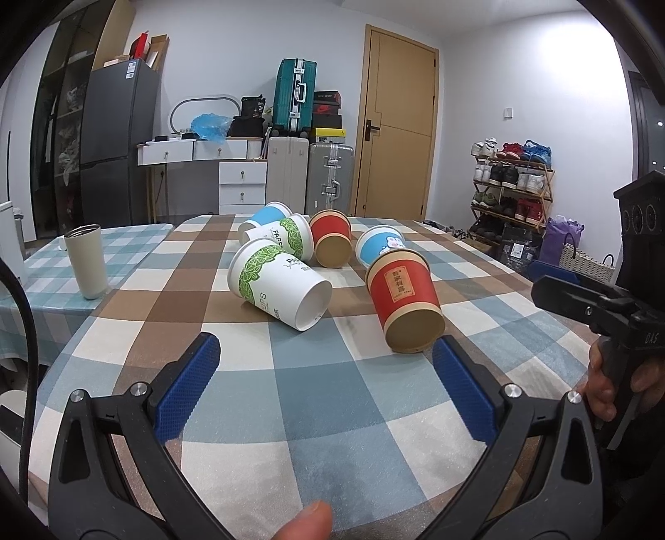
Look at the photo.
Operator: Depth of the red cup seen at (x=405, y=303) from the viewer? Measure in cm.
Robot: 22.0 centimetres
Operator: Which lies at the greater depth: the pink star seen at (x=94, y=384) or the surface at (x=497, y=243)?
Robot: not in this picture
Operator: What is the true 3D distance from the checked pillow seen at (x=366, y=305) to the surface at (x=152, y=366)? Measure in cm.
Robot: not in this picture
Operator: Point to a checked tablecloth, then give the depth in cm.
Robot: (x=324, y=386), 18.9 centimetres
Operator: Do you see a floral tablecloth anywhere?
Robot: no
Operator: Which is closer to the camera if you compare the white-and-green cup seen at (x=278, y=283) and the surface at (x=388, y=165)?
Robot: the white-and-green cup seen at (x=278, y=283)
